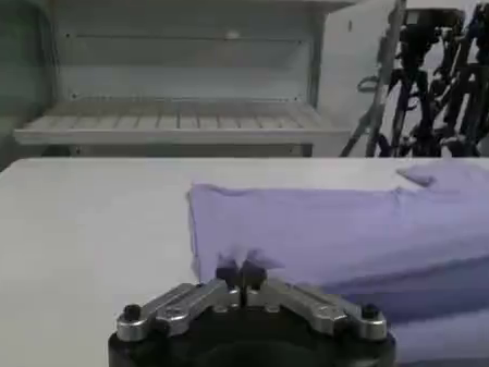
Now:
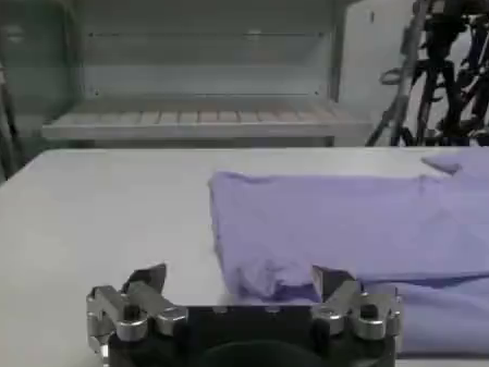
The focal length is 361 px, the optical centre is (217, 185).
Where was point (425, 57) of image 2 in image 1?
[400, 66]
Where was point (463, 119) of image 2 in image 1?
[436, 127]
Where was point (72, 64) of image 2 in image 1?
[48, 65]
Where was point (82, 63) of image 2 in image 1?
[58, 64]
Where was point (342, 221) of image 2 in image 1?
[320, 236]
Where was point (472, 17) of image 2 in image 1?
[444, 30]
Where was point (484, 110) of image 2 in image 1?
[454, 119]
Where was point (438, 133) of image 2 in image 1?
[412, 140]
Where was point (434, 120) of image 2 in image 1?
[408, 127]
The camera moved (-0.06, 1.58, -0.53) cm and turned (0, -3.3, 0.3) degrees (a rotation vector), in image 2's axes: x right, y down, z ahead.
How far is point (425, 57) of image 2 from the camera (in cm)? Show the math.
In image 1: (400, 66)
Lens distortion: small
Corrected for the turn = (400, 66) rotated by (0, 3.3, -0.3) degrees = (426, 61)
Disparity in y = 61 - 57 = 4 px, too small to triangulate
Estimated depth: about 110.8 cm
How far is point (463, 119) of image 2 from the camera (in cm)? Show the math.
In image 1: (436, 127)
Lens distortion: small
Corrected for the turn = (436, 127) rotated by (0, 3.3, -0.3) degrees = (465, 124)
Disparity in y = 124 - 119 = 5 px, too small to triangulate
Estimated depth: about 115.3 cm
